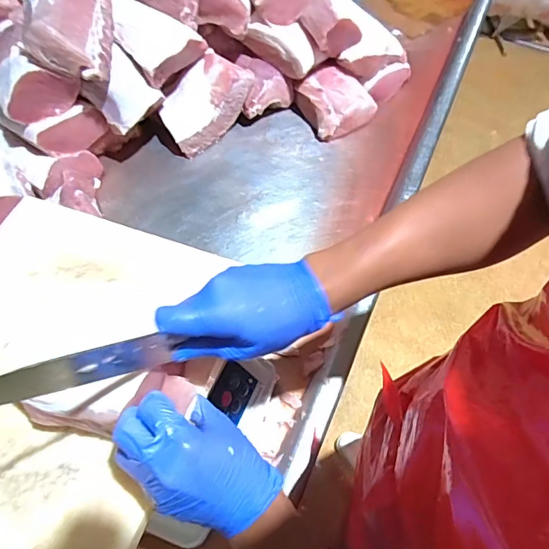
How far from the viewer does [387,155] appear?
830 millimetres

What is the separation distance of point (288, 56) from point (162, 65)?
223 mm

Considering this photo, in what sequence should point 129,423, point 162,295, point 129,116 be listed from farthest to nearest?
point 129,116 > point 162,295 > point 129,423

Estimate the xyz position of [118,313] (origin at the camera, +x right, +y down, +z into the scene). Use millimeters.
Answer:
(-162, 42, 466)

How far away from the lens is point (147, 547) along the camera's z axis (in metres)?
0.498

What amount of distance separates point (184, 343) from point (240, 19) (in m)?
0.669

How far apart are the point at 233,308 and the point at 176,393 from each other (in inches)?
4.01

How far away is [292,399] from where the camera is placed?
23.30 inches

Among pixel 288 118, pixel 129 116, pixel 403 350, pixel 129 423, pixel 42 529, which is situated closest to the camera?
pixel 129 423

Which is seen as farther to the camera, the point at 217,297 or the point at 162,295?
the point at 162,295

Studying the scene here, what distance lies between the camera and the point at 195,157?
831 millimetres

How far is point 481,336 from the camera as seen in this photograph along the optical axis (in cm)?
31.1

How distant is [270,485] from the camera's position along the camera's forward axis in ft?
1.118

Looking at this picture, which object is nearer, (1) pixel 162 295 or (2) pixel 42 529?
(2) pixel 42 529

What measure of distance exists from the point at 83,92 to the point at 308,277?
585 mm

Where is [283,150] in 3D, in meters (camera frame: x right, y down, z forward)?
(0.018, -0.227, 0.841)

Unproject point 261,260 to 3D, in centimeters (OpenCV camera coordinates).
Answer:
(-1.9, -2.0, 71.2)

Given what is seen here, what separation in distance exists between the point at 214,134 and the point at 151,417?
24.89 inches

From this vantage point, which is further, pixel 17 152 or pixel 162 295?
pixel 17 152

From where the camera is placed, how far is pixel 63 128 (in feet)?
2.412

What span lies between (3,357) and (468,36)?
3.395ft

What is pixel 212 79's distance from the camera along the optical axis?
813mm

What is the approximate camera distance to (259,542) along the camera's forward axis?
0.321 meters
